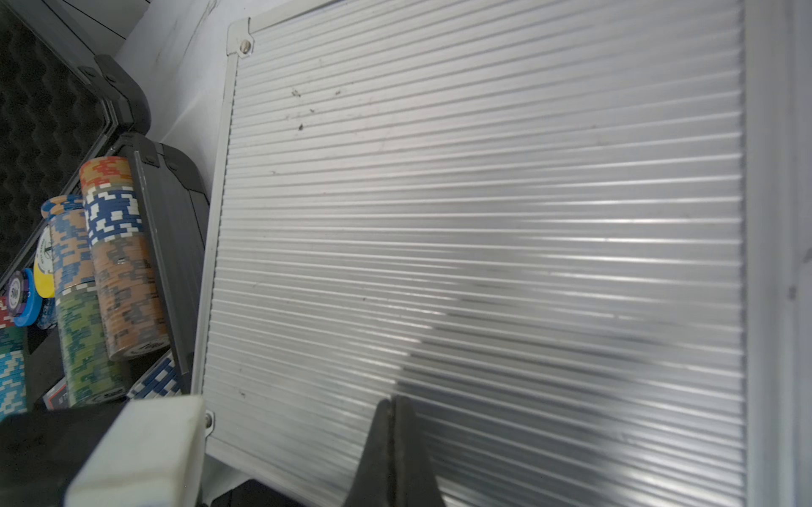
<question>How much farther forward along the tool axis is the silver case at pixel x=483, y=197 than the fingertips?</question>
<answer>2.9 cm</answer>
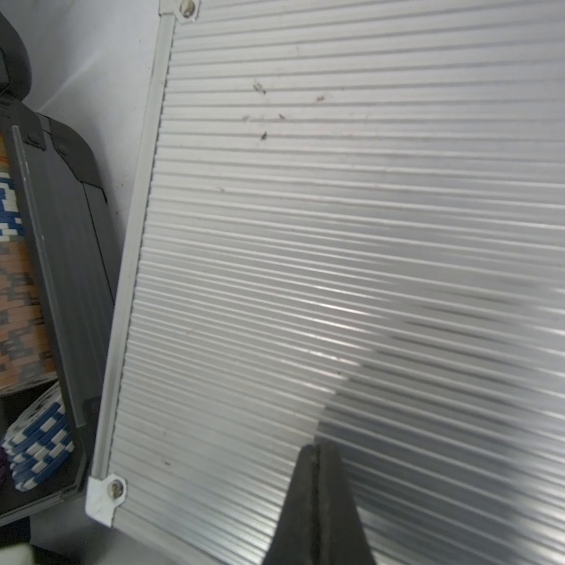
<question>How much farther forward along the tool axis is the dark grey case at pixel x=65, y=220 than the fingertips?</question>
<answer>10.9 cm</answer>
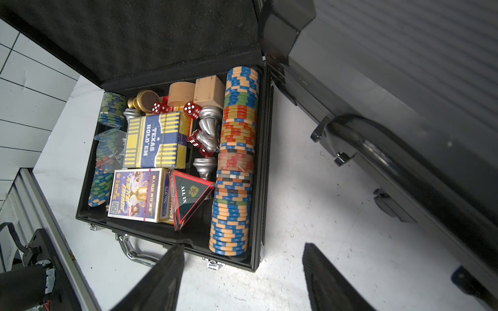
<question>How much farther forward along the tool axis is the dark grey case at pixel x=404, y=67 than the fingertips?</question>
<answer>3.8 cm</answer>
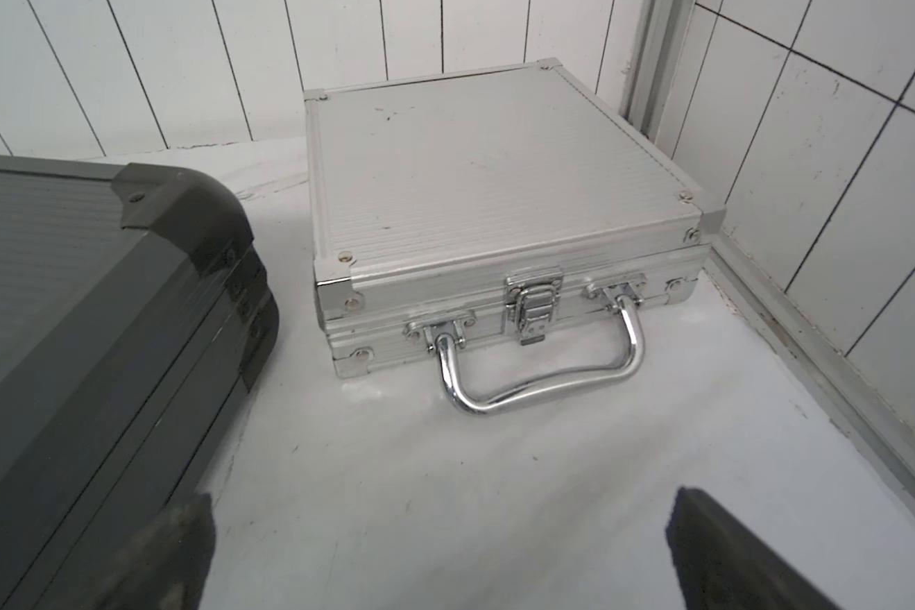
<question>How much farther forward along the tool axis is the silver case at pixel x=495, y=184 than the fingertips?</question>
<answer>19.4 cm</answer>
